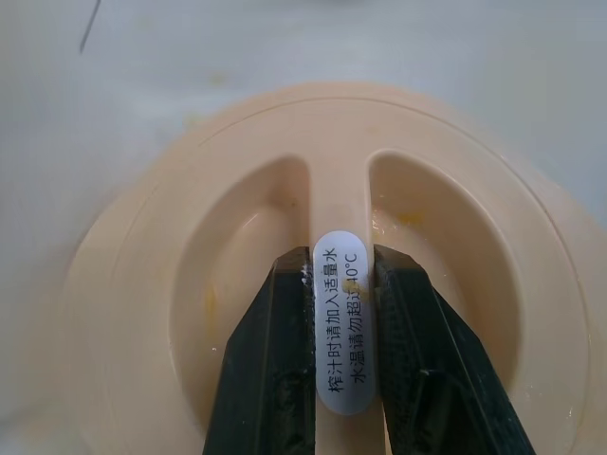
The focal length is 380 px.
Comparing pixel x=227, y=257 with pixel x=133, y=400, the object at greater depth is pixel x=227, y=257.
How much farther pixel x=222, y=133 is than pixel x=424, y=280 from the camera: 0.04 m.
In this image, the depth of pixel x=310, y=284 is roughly 0.08 m.
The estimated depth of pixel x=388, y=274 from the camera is 0.08 m.
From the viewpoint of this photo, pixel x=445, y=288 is 0.11 m away.
